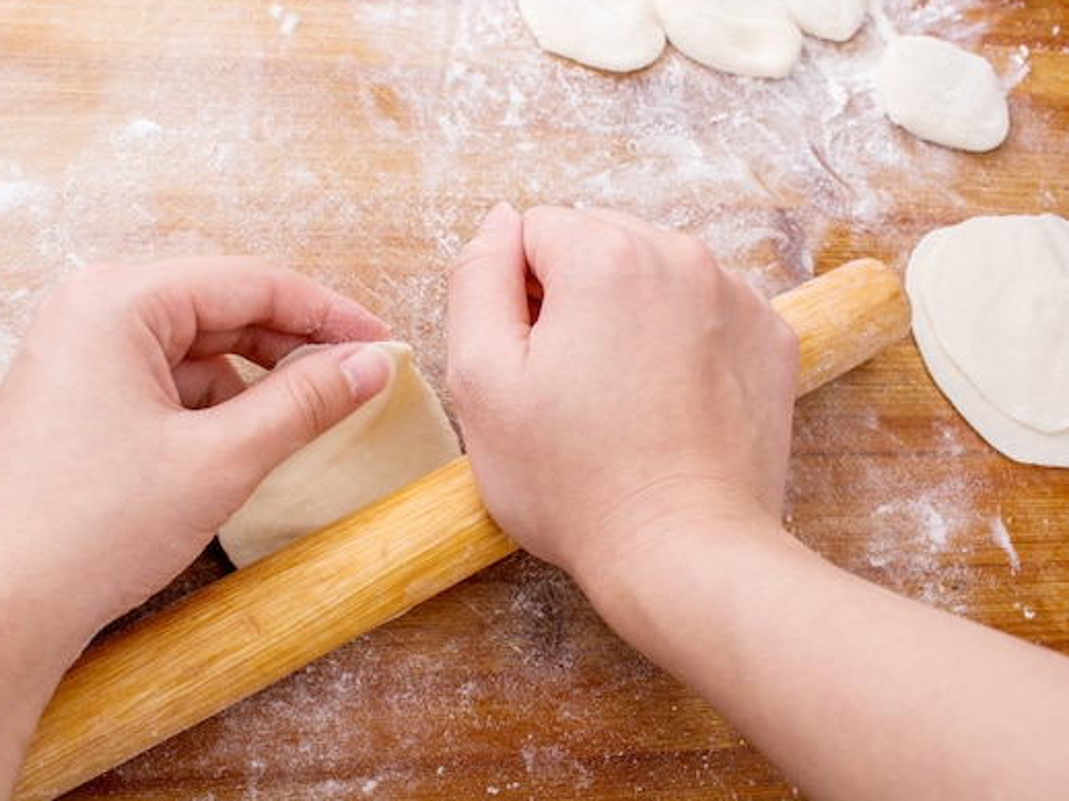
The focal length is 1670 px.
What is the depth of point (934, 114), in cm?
48.5
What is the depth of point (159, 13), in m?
0.473
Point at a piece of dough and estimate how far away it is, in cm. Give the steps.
Position in the image: (347, 464)
Edges: (227, 554), (435, 398)
Apparent span = sqrt((435 - 227)^2 + (554 - 398)^2) = 260 px
Actual span ≈ 6.3 cm
Depth = focal length * actual span / apparent span = 1670 * 6.3 / 260 = 40.5 cm
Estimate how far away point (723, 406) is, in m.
0.365
